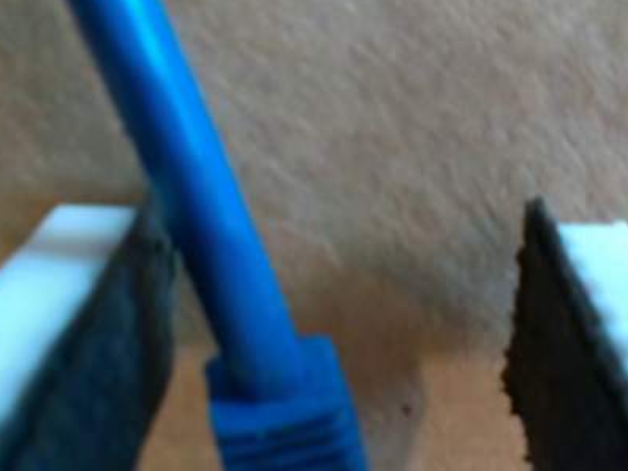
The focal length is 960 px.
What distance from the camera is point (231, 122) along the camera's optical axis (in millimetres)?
93

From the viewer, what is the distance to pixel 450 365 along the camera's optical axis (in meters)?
0.101

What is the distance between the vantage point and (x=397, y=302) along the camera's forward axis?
99mm

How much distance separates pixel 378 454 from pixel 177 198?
0.150 feet

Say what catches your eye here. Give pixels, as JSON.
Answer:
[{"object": "cable", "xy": [177, 196]}]

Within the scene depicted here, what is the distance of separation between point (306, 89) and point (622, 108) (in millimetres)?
31

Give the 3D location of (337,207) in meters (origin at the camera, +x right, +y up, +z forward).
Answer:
(0.002, 0.003, 0.096)

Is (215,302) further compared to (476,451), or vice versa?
(476,451)

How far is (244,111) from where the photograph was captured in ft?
0.304

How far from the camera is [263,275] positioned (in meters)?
0.075

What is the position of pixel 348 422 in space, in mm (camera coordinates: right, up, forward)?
(3, -16, 81)

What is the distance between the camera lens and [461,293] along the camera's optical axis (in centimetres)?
9.9

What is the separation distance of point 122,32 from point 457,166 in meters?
0.040

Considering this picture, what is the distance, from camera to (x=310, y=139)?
9.4cm

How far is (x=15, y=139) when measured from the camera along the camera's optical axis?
91 millimetres
